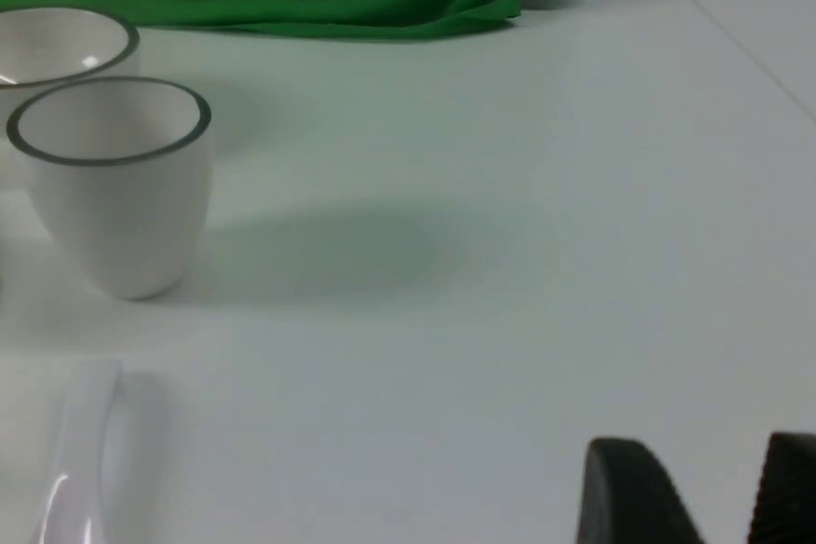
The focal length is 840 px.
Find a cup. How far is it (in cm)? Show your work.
Position in the image: (108, 135)
Edges: (93, 79), (168, 287)
Span in pixels = √((168 − 93)² + (287 − 79)²) = 221 px
Real span ≈ 9.5 cm
Depth = focal length × real span ÷ span in pixels = 840 × 9.5 ÷ 221 = 36.1 cm
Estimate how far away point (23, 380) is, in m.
0.330
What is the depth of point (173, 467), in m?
0.298
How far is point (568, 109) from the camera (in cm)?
54.8
